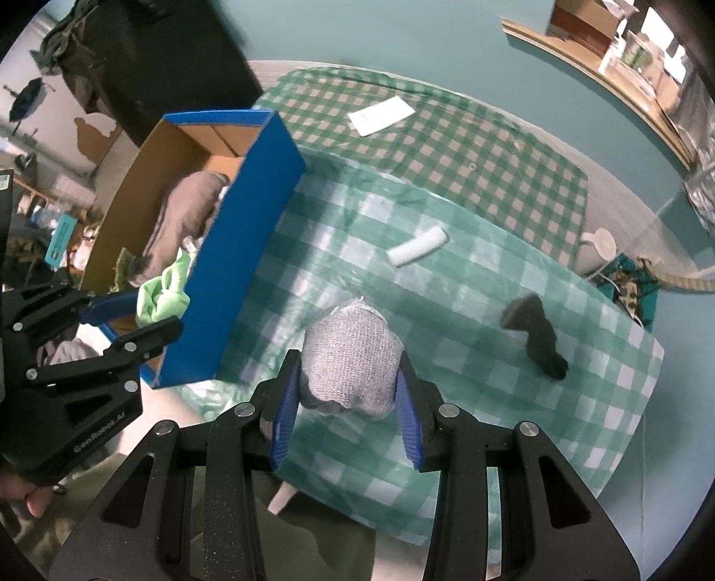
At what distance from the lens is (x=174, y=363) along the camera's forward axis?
8.82 inches

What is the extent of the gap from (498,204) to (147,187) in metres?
0.775

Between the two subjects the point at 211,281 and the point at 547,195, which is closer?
the point at 211,281

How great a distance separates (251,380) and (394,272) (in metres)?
0.208

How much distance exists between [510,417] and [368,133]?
0.788 m

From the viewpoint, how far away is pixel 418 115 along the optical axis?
2.278 ft

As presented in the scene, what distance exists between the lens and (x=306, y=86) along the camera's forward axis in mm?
811

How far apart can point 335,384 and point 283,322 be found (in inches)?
9.02

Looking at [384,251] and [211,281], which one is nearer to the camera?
[211,281]

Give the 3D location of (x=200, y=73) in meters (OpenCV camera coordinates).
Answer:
(-0.570, -0.843, 0.718)

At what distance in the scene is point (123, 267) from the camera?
273mm

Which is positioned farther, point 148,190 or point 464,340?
point 148,190

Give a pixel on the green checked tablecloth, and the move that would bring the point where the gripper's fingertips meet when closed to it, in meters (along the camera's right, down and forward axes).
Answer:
(447, 313), offset (0.107, -0.010, 0.152)

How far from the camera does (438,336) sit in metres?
0.279

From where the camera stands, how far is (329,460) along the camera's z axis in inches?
10.61

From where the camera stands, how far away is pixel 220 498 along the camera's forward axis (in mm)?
41

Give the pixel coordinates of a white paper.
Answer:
[380, 114]

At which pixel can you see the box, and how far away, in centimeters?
(241,250), 28.1 centimeters

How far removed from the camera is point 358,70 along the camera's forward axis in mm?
720

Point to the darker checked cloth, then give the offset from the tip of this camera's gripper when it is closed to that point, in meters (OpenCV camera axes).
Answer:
(468, 147), offset (0.356, -0.446, 0.538)

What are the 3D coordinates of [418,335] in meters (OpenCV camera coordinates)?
(0.077, 0.050, 0.282)

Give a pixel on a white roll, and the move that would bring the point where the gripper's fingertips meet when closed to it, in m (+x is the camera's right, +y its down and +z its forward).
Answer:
(416, 250), offset (0.075, -0.078, 0.160)

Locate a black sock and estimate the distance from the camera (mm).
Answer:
(536, 335), 232 mm
